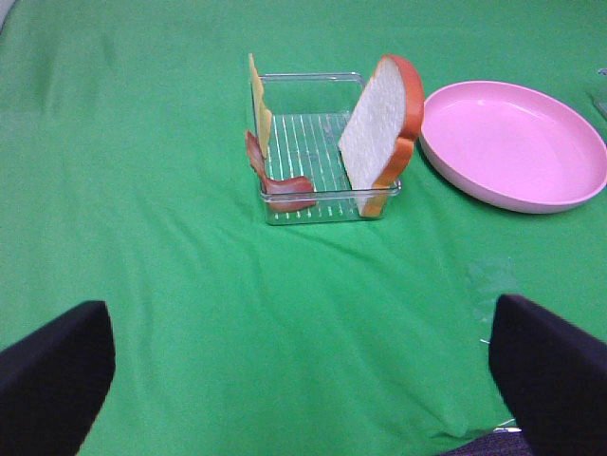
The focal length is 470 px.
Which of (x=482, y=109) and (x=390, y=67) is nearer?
(x=390, y=67)

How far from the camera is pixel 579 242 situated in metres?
0.475

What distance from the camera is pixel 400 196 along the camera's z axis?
50.1cm

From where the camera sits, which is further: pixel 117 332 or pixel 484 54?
pixel 484 54

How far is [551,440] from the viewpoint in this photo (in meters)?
0.097

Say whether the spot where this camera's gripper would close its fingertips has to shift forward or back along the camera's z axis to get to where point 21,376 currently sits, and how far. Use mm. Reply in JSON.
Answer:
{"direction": "back", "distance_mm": 37}

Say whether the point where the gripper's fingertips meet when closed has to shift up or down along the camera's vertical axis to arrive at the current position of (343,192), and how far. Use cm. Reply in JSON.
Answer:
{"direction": "up", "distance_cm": 4.5}

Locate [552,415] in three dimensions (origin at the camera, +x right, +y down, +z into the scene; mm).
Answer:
(51, 43, 97)

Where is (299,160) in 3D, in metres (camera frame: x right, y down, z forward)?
(-0.003, -0.053, 0.523)

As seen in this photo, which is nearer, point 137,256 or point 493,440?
point 493,440

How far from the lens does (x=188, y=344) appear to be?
0.377 m

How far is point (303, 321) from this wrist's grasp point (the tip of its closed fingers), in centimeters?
28.4

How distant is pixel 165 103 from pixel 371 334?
37.2 cm

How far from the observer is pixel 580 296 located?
43.3 centimetres

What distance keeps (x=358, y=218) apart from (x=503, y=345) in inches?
14.03

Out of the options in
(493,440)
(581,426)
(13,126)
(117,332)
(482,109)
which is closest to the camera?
(581,426)

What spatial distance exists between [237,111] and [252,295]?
257 millimetres

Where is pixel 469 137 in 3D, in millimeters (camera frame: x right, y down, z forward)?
(202, -84, 564)

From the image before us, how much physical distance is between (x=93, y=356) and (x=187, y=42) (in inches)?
24.65

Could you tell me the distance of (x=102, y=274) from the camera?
414 millimetres

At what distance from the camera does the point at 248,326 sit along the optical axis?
0.390 meters

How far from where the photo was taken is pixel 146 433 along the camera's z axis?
1.093ft

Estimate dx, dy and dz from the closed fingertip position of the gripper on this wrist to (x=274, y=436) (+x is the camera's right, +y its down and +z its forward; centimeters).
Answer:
(-1.9, 13.2, 21.7)

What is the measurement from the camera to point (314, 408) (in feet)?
1.155

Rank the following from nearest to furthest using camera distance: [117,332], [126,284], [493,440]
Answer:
[493,440], [117,332], [126,284]

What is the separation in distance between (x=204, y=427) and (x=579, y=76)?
67.0 centimetres

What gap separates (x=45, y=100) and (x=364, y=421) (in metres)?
0.499
